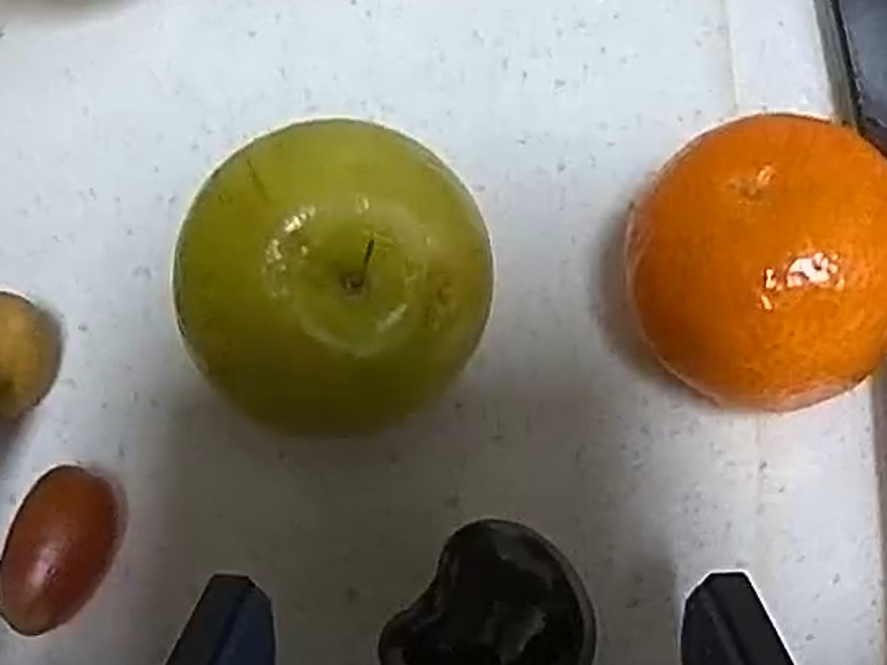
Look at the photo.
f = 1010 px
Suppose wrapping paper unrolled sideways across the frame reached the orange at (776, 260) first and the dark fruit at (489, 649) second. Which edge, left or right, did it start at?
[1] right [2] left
1
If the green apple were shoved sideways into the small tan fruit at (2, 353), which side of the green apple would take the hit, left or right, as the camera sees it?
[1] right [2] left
2
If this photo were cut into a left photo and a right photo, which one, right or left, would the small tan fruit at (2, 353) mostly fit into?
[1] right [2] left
2
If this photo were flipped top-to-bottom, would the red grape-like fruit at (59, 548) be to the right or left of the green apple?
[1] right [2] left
2
